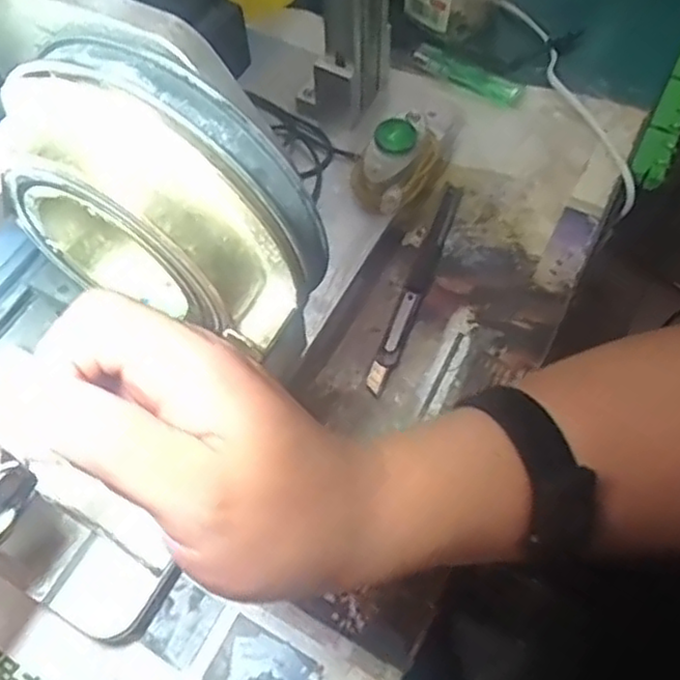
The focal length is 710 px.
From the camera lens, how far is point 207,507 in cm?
20.2

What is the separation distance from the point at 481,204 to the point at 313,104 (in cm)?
11.9

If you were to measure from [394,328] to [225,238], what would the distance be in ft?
0.613

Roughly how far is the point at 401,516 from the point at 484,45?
369mm

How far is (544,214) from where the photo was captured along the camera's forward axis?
1.351 ft

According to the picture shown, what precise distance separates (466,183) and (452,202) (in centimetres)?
1.8

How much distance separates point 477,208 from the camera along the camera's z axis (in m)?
0.416

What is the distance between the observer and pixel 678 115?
1.432ft

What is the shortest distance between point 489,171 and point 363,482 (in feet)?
0.853

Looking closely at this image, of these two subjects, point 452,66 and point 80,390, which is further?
point 452,66

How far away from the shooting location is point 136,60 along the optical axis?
198mm

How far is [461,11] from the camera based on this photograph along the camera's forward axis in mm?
470

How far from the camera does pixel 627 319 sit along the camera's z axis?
1.321 m

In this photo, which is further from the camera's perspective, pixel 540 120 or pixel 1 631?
pixel 540 120

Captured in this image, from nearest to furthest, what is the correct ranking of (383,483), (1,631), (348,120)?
1. (383,483)
2. (1,631)
3. (348,120)

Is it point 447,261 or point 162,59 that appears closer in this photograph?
point 162,59

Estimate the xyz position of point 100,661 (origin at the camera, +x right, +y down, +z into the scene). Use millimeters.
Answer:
(-105, 140, 316)

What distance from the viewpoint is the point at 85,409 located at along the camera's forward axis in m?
0.211

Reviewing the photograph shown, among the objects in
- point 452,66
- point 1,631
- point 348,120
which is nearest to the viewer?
point 1,631

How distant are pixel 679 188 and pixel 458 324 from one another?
921 mm

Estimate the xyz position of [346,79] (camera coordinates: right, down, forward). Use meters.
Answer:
(0.004, -0.147, 0.392)

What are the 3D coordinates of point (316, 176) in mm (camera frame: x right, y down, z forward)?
(-14, -95, 409)

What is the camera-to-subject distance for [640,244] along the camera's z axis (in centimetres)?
126.7
